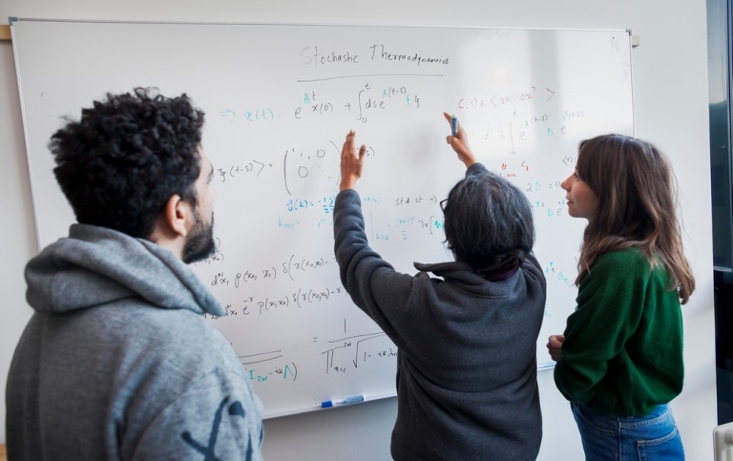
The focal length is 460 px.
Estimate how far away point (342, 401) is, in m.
1.625
